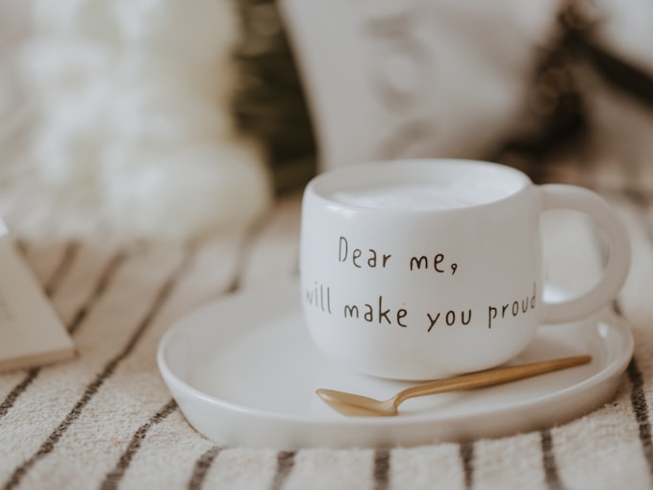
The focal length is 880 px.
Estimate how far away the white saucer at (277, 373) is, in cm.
41.8
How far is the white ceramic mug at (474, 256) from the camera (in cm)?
39.9
